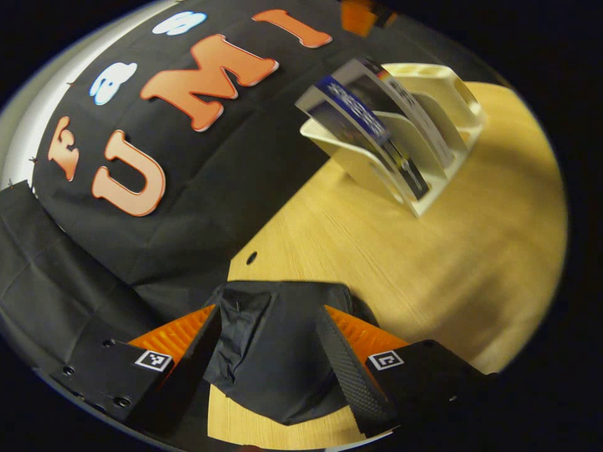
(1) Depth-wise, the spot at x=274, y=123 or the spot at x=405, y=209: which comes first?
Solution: the spot at x=405, y=209
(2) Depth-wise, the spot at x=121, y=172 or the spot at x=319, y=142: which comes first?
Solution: the spot at x=319, y=142
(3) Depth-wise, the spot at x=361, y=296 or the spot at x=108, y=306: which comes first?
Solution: the spot at x=361, y=296
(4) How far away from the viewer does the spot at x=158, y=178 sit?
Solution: 54.0 centimeters
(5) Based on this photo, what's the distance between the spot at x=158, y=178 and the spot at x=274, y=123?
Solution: 44.6 centimeters
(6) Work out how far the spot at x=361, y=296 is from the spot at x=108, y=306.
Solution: 85.7 centimeters
